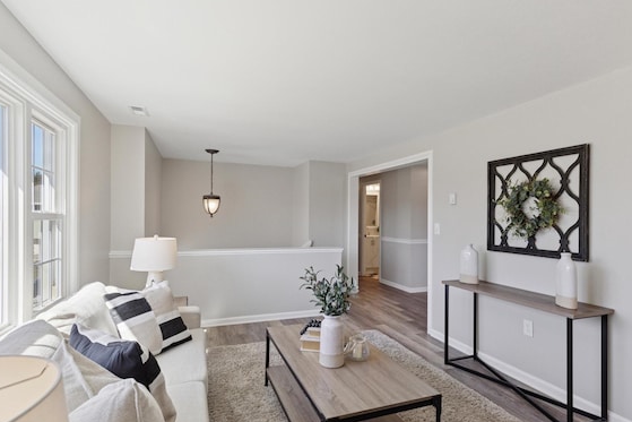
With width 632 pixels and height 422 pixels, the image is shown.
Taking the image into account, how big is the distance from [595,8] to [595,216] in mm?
1415

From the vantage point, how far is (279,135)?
4.03 m

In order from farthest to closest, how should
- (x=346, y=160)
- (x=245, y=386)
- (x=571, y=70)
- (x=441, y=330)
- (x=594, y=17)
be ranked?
(x=346, y=160)
(x=441, y=330)
(x=245, y=386)
(x=571, y=70)
(x=594, y=17)

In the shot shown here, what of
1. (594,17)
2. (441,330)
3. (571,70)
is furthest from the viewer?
(441,330)

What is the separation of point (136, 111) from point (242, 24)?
1.93 meters

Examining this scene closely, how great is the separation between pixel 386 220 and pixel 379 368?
525 cm

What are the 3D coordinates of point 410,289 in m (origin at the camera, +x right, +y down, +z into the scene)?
(1.74, 1.43, 6.11)

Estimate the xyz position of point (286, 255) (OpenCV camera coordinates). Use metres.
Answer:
(-0.40, 0.61, 4.57)

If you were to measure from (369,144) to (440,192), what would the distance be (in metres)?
1.17

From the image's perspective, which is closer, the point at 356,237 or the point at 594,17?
the point at 594,17

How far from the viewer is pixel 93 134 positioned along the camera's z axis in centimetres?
298

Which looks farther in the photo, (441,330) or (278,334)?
(441,330)

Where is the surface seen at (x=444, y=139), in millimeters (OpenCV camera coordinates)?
(1417, -781, 3676)

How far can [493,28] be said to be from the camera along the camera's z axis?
1744 mm

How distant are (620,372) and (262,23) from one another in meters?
3.08

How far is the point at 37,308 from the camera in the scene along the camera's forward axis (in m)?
2.13

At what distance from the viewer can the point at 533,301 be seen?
2422mm

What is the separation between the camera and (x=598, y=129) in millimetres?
2334

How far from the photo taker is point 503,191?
9.83 ft

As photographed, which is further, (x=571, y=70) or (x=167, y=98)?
(x=167, y=98)

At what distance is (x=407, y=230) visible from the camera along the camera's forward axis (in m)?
6.27

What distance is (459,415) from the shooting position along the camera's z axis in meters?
2.25

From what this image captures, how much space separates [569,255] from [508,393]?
47.0 inches
